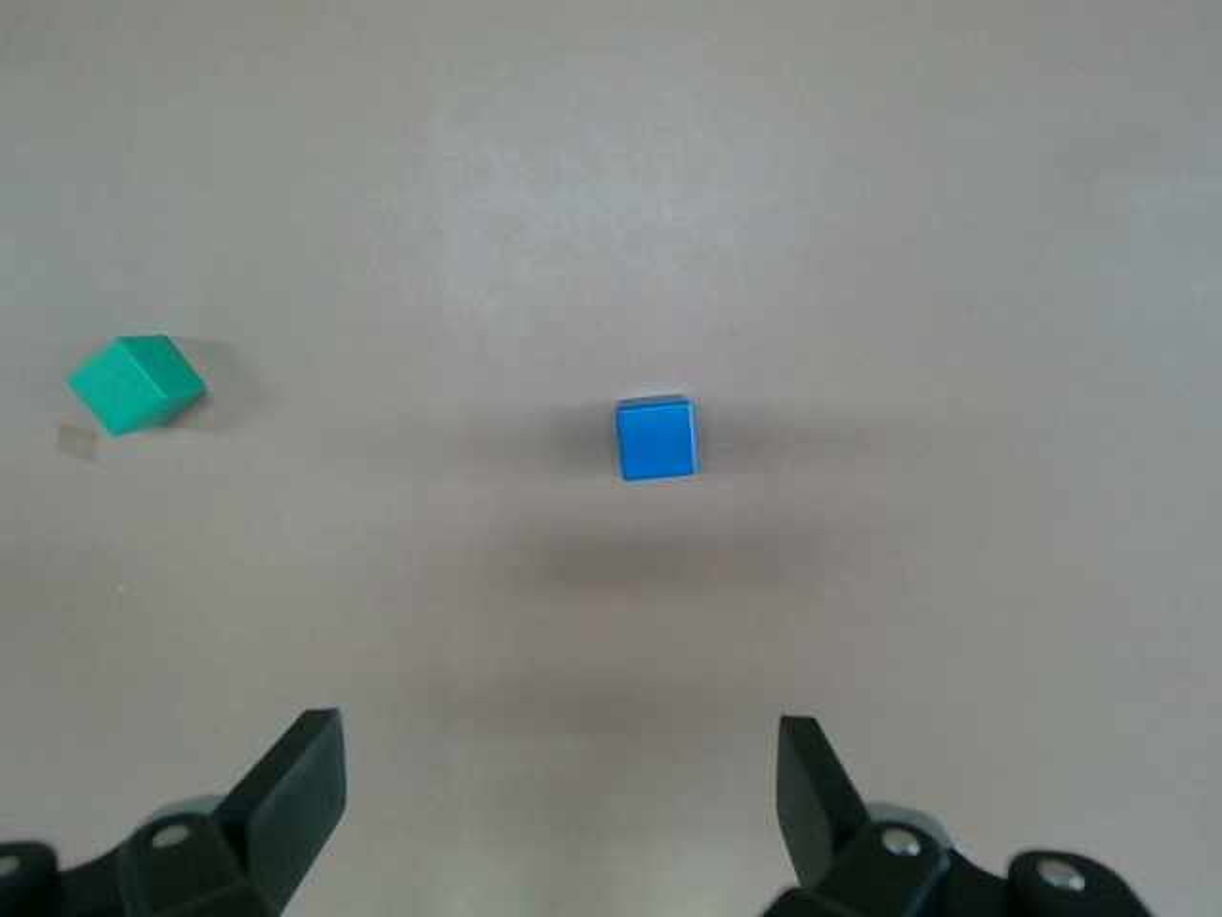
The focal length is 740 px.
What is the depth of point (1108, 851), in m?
0.606
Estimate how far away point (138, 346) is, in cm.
49.3
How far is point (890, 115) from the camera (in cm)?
48.9
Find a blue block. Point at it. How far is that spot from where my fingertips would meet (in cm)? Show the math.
Where the fingertips would meet: pixel (567, 730), depth: about 16.4 cm
Blue block: pixel (655, 428), depth: about 48.9 cm
Forward = object depth - fingertip depth = 48.9 - 16.4 = 32.5 cm
Right of the fingertips: about 3.7 cm
Down from the fingertips: about -8.1 cm
Distance = sqrt(forward^2 + right^2 + down^2) = sqrt(32.5^2 + 3.7^2 + (-8.1)^2) = 33.7 cm
